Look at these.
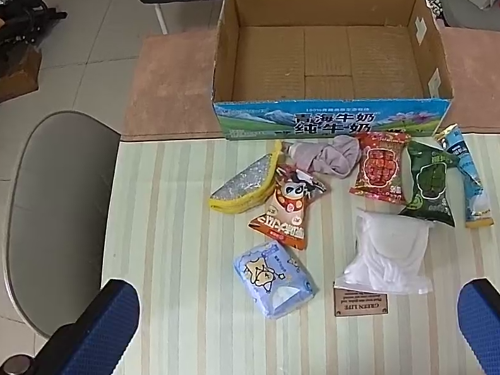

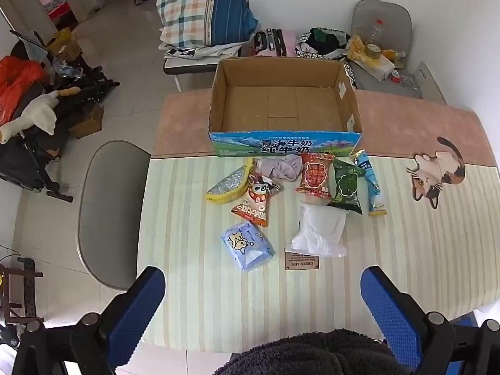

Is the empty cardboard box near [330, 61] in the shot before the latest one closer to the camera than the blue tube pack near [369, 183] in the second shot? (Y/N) N
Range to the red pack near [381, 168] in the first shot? ~54.1 cm
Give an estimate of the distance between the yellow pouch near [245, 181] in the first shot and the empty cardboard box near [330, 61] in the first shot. ~25.9 cm
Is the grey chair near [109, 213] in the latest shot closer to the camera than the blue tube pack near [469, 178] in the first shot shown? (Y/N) Y
